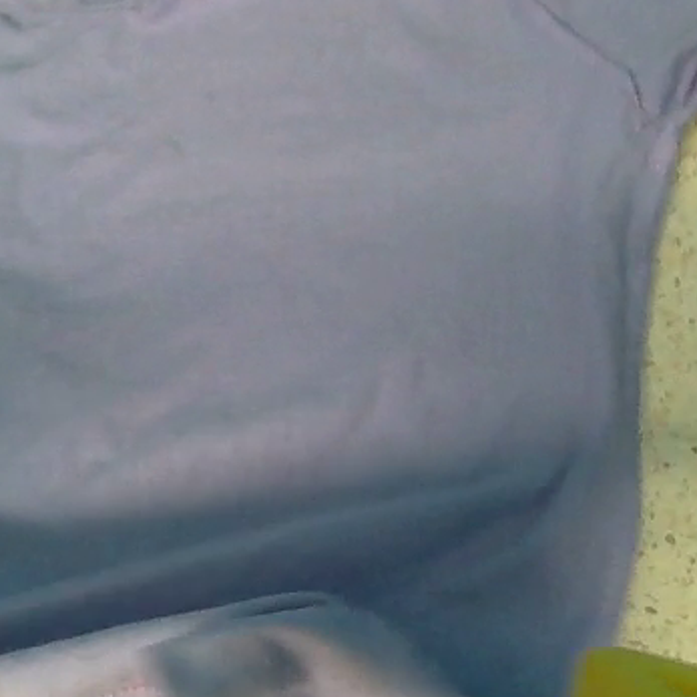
how far the cloth at (165, 260) from gripper fingers
Answer in m. A rough figure will do. ~0.29 meters.
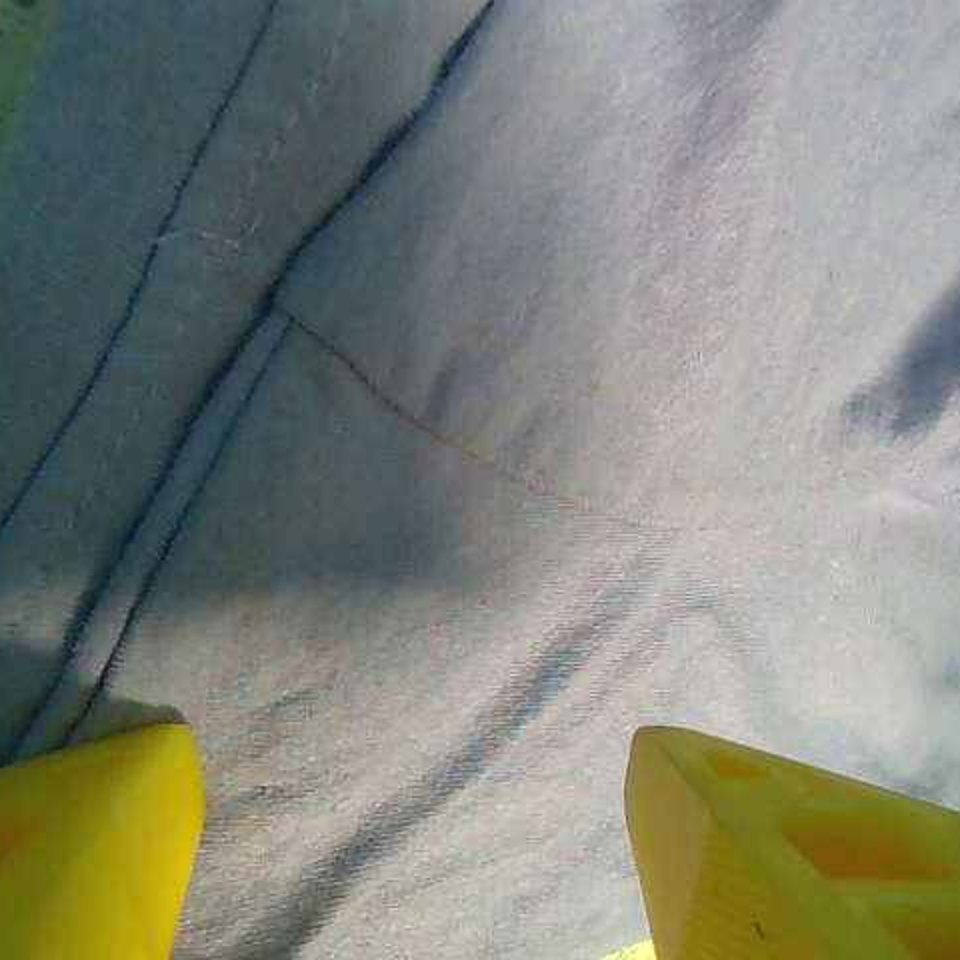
how far the cloth at (431, 399) from gripper fingers
Answer in m. A rough figure will do. ~0.04 meters.
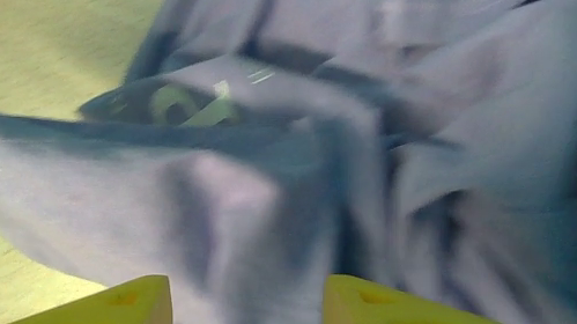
how far the cloth at (324, 112) from gripper fingers
Answer in m. A rough figure will do. ~0.12 meters.
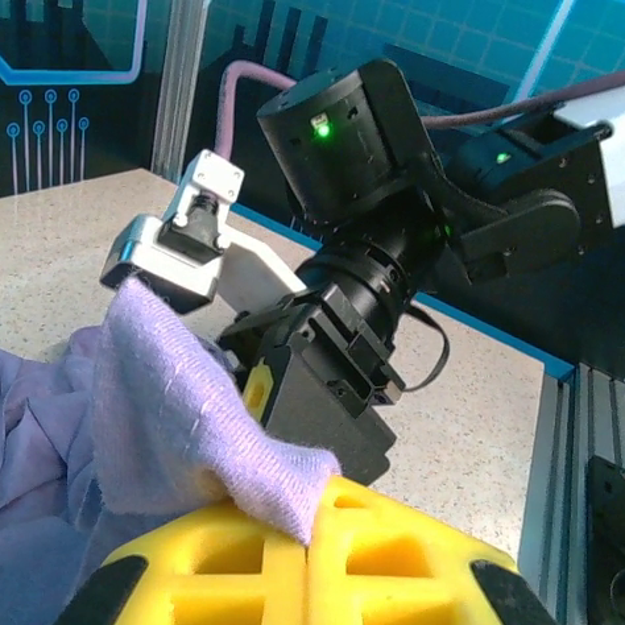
how far the cloth at (24, 467) from gripper fingers
Answer in m. A rough figure will do. ~0.29 meters.
